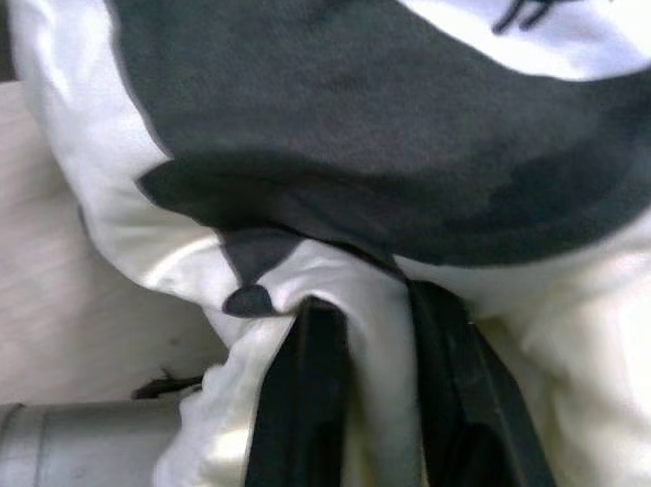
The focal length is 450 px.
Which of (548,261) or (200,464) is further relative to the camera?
(200,464)

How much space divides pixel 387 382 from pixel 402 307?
0.048ft

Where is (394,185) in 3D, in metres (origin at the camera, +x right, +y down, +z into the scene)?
(0.011, -0.010, 0.073)

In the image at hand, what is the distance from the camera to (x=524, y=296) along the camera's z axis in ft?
0.266

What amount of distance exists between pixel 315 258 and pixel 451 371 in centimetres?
3.7

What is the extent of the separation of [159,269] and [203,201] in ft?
0.115

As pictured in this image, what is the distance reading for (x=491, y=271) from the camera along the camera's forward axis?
76mm

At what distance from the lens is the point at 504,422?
64mm

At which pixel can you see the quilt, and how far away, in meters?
[401, 137], 0.071 meters

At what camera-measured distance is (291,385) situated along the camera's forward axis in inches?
2.74

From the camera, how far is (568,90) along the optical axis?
6.5cm

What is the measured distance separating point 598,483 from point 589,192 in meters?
0.054

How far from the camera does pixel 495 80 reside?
0.066 meters

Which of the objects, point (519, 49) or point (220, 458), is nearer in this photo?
point (519, 49)

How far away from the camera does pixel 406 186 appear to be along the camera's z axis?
0.237 feet

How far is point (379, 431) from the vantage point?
78 millimetres

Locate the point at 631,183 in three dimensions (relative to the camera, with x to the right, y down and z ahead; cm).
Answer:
(4.7, -0.9, 6.6)

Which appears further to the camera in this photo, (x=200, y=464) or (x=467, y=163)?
(x=200, y=464)
